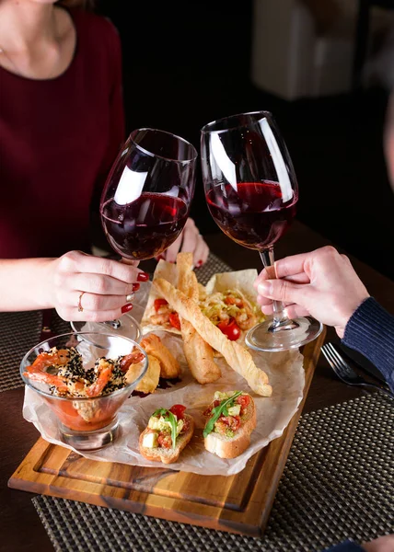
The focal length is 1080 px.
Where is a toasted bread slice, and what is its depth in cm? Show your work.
Location: (237, 440)
Edges: (214, 454), (255, 416)
Apparent span = sqrt((255 - 214)^2 + (454 - 416)^2) = 56 px
Actual span ≈ 5.2 cm
Depth = focal length * actual span / apparent span = 1080 * 5.2 / 56 = 100.3 cm
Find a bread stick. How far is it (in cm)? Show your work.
Location: (188, 331)
Edges: (180, 253), (204, 383)
Apparent span = sqrt((204 - 180)^2 + (383 - 253)^2) = 132 px
Actual span ≈ 13.9 cm
Depth = focal length * actual span / apparent span = 1080 * 13.9 / 132 = 113.7 cm
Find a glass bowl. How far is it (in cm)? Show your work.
Location: (91, 409)
Edges: (86, 332), (86, 450)
Apparent span = 450 - 332 = 118 px
Actual span ≈ 11.1 cm
Depth = focal length * actual span / apparent span = 1080 * 11.1 / 118 = 101.6 cm
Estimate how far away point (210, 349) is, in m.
1.139
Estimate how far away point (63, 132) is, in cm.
149.5
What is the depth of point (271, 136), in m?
1.040
